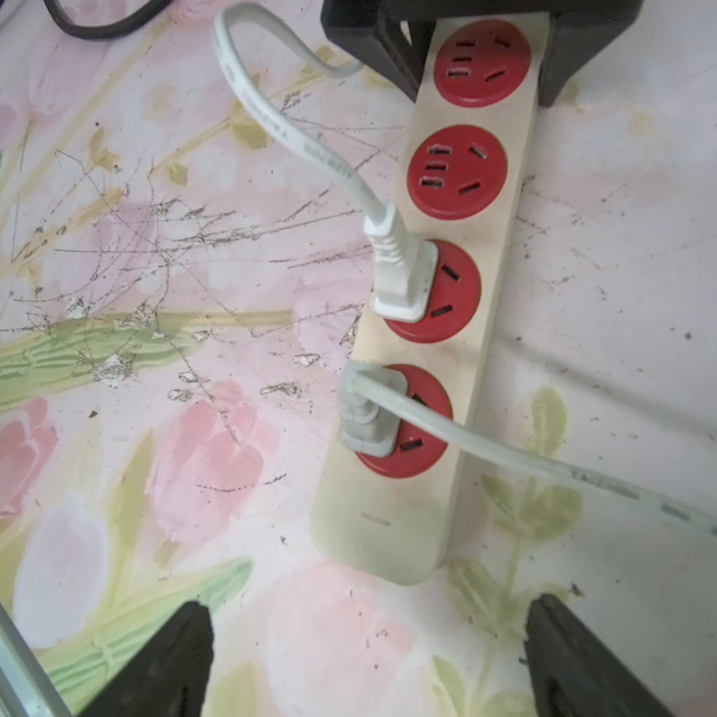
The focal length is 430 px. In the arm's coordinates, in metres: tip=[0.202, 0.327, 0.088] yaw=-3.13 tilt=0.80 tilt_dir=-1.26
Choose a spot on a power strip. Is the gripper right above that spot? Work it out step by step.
Power strip: at (447, 311)
Spot straight below the gripper: (412, 587)
Offset right in the picture ≈ 0.017 m
Offset up in the picture ≈ 0.089 m
Picture right, in the arm's axes = (cos(yaw), sin(yaw)) = (cos(-3.13), sin(-3.13)) = (-1.000, -0.012)
Picture up, in the arm's axes = (-sin(yaw), cos(yaw)) = (0.012, -1.000)
Move = offset right · picture right + offset up · picture up = 0.017 · (-1.000, -0.012) + 0.089 · (0.012, -1.000) = (-0.016, -0.089) m
Goal = tip + move = (0.202, 0.327) + (-0.016, -0.089) = (0.186, 0.238) m
Distance to move = √((-0.016)² + (-0.089)²) = 0.090 m
Lined up (within 0.02 m)? 0.090 ≥ 0.02, so no
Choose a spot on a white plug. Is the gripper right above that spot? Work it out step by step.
White plug: at (397, 279)
Spot straight below the gripper: (412, 587)
Offset right in the picture ≈ 0.003 m
Offset up in the picture ≈ 0.092 m
Picture right, in the arm's axes = (cos(yaw), sin(yaw)) = (cos(-3.13), sin(-3.13)) = (-1.000, -0.012)
Picture up, in the arm's axes = (-sin(yaw), cos(yaw)) = (0.012, -1.000)
Move = offset right · picture right + offset up · picture up = 0.003 · (-1.000, -0.012) + 0.092 · (0.012, -1.000) = (-0.002, -0.092) m
Goal = tip + move = (0.202, 0.327) + (-0.002, -0.092) = (0.200, 0.235) m
Distance to move = √((-0.002)² + (-0.092)²) = 0.092 m
Lined up (within 0.02 m)? 0.092 ≥ 0.02, so no
